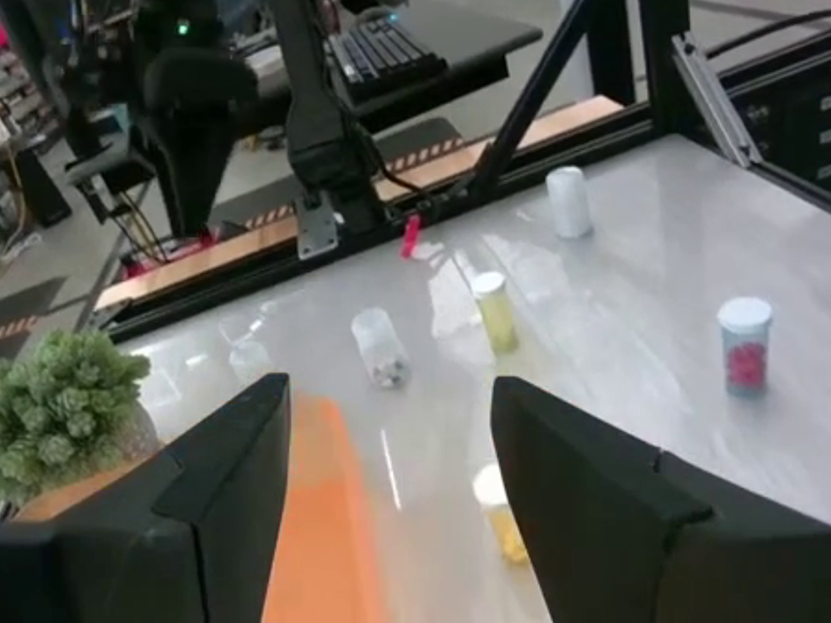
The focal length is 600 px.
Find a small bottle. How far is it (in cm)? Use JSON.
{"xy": [488, 286], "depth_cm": 44.8}
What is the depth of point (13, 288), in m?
3.483
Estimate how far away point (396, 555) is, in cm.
36.8
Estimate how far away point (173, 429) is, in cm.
55.6
